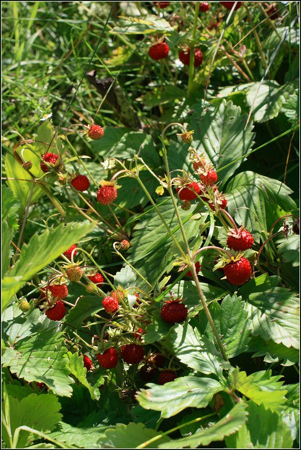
Going straight from the thin green stem near (160,215) to the ripe red strawberry near (238,271) covers 4.6 centimetres.
The depth of the ripe red strawberry near (238,271) is 35.0 centimetres.
Looking through the camera, the serrated green leaf near (215,429) is about 30.8 centimetres away.
The image puts the thin green stem near (160,215) at a depth of 35.0 centimetres.
The point at (241,270) sits 35.0 centimetres from the camera.
Looking through the camera, the point at (45,377) is about 35.5 centimetres away.
